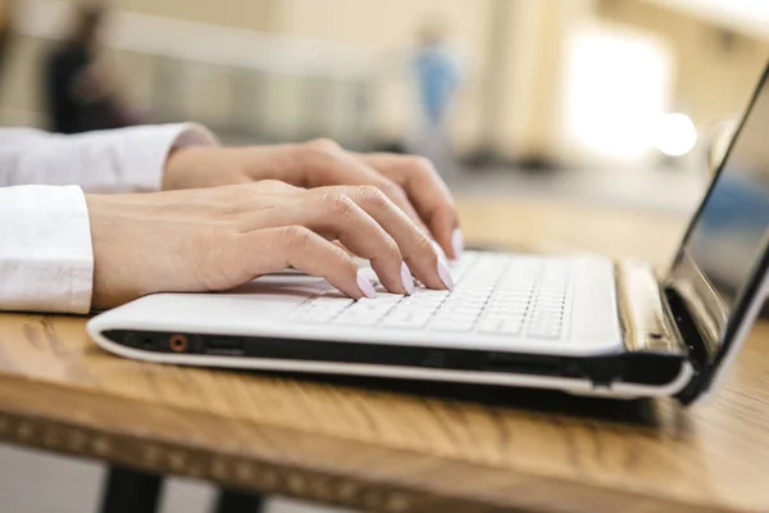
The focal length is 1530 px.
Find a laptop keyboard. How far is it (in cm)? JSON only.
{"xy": [468, 304], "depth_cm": 61.3}
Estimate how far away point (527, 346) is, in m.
0.532
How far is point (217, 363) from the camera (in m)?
0.561
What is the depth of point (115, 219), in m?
0.649
